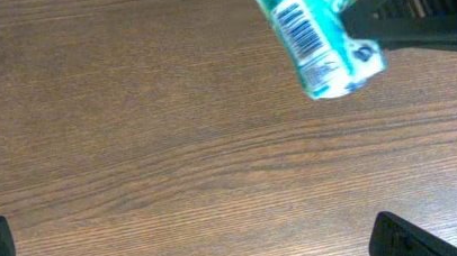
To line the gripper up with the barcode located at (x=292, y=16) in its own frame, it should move 5 cm to the right and 3 cm up.
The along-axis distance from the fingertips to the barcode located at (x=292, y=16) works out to 13 cm.
